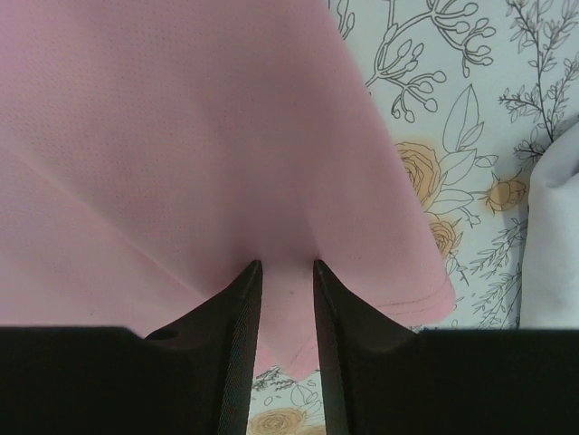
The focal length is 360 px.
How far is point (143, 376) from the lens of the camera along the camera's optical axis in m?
0.039

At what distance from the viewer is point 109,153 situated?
11.2cm

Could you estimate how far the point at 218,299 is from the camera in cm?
10.0

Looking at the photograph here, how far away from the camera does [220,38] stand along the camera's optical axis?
0.100 metres

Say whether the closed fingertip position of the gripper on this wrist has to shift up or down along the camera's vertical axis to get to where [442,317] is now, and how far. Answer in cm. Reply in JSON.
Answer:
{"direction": "down", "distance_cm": 3.5}

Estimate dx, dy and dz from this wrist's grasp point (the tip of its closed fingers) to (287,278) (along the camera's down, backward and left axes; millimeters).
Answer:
(6, -9, 0)

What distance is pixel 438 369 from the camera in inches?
1.26

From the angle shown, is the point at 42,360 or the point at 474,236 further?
the point at 474,236

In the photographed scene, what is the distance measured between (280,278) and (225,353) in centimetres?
8.9

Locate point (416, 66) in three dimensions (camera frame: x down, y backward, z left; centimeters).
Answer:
(-5.2, -11.8, -4.2)

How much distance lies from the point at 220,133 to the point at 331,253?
7.0 cm

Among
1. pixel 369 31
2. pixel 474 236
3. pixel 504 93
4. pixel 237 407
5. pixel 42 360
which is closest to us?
pixel 42 360

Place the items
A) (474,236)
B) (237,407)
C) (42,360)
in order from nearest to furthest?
(42,360), (237,407), (474,236)

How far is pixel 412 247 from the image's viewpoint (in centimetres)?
16.2

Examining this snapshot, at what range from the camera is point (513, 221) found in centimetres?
17.0

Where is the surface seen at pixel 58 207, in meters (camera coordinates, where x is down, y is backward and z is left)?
(-0.005, -0.119, 0.078)

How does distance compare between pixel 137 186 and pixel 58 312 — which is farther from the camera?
pixel 58 312

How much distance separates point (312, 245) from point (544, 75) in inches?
4.22

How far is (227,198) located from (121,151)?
1.49 inches

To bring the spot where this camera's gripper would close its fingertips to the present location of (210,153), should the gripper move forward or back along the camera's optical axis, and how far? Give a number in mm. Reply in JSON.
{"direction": "back", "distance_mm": 30}

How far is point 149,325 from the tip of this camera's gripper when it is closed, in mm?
68

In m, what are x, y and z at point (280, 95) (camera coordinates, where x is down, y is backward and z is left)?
(-0.040, -0.113, 0.003)

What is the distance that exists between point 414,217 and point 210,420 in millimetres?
117

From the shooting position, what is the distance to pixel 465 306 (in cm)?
20.2

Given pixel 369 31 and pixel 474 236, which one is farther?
pixel 474 236

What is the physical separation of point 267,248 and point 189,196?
0.127ft

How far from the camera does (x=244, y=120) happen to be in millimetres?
115
